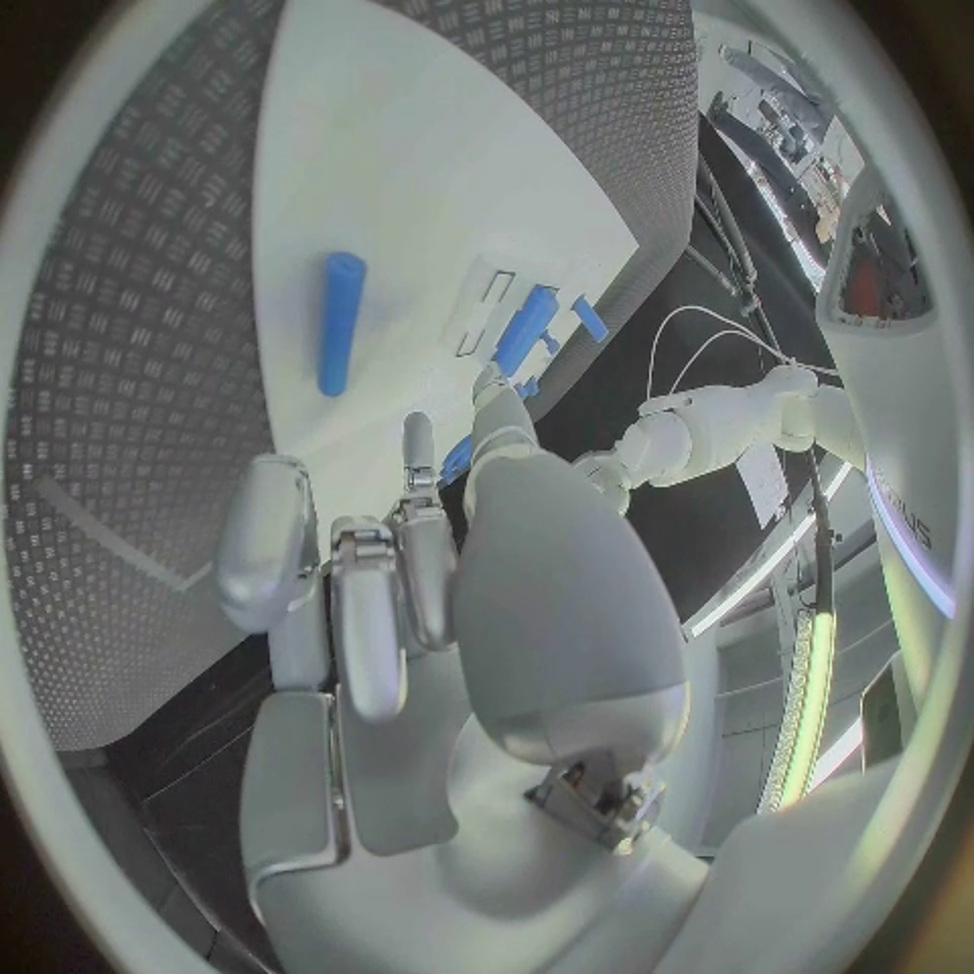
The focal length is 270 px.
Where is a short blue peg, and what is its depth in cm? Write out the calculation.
Pixel: (339, 323)
Opposite edges: (334, 397), (346, 251)
Span in pixels = √((346 − 334)² + (397 − 251)²) = 146 px
Physical span ≈ 5.0 cm
Distance = focal length × physical span / span in pixels = 270 × 5.0 / 146 = 9.2 cm
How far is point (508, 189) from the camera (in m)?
0.103
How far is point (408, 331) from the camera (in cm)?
14.0
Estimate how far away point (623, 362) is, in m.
0.709
